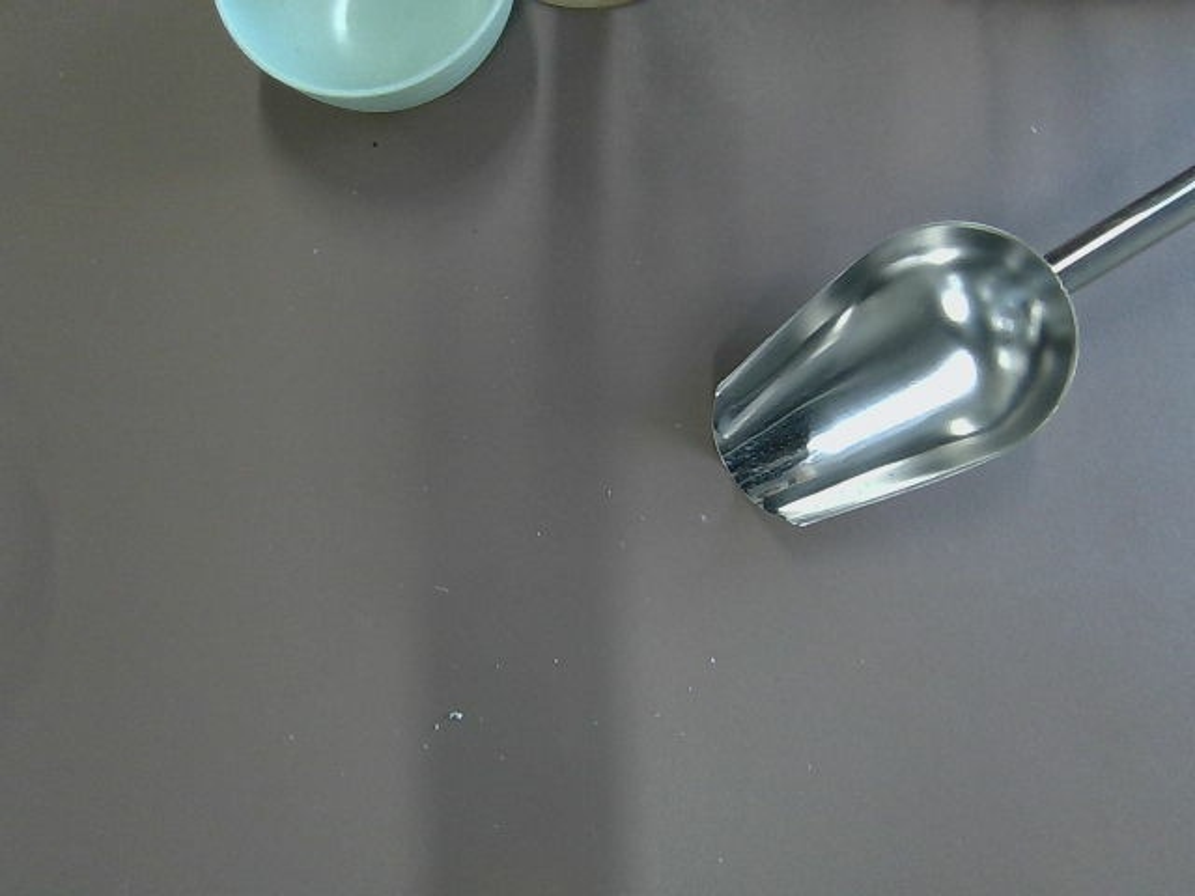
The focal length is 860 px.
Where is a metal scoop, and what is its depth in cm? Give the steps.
Pixel: (897, 372)
Edges: (924, 227), (1008, 447)
Span in the image = √((1008 − 924)² + (447 − 227)²) = 235 px
True span ≈ 9.4 cm
Distance from the camera = focal length × true span ÷ span in the image = 860 × 9.4 ÷ 235 = 34.4 cm
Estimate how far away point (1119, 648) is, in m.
0.364
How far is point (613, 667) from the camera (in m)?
0.386
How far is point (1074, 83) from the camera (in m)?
0.378
